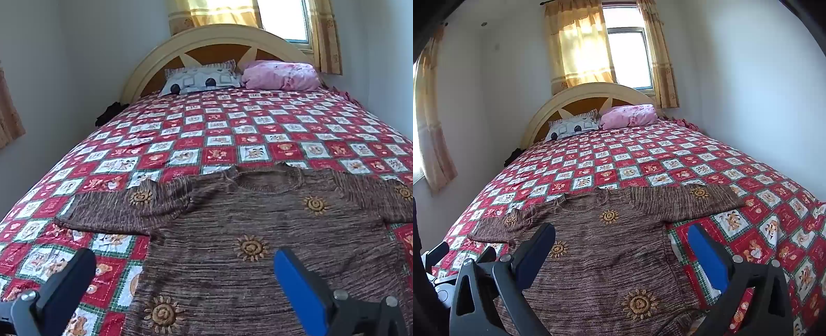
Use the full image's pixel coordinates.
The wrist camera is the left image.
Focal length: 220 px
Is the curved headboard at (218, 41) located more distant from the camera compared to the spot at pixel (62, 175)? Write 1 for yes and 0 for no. 1
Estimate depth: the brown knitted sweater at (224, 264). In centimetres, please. 27.9 cm
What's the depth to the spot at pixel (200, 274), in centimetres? 26.6 cm
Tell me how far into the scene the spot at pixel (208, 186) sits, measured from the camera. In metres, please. 0.444 m
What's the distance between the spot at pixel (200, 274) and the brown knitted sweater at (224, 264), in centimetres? 3.8 cm
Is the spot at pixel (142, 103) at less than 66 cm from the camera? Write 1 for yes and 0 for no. 0
